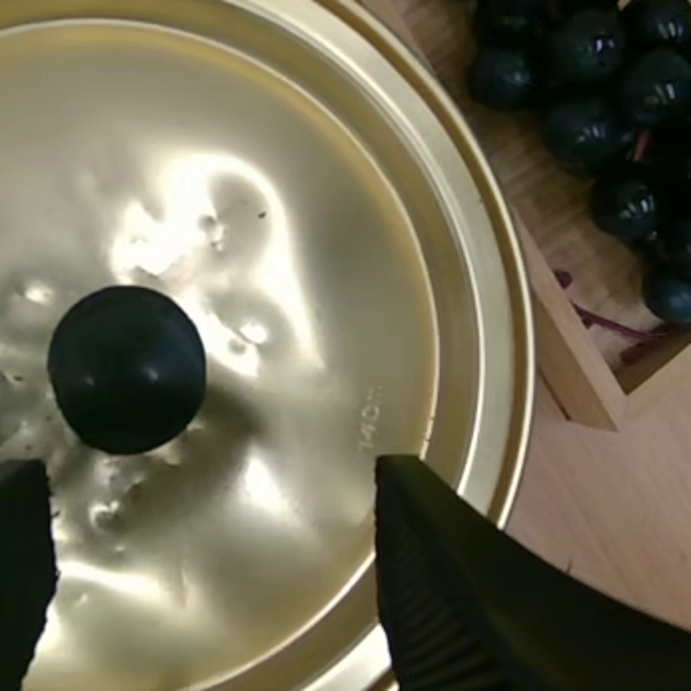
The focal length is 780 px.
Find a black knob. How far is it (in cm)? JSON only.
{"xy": [128, 354], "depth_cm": 12.7}
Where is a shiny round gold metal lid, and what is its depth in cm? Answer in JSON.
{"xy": [2, 114], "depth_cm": 14.3}
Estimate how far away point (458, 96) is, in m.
0.231
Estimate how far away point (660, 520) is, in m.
0.264
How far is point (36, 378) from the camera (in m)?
0.139
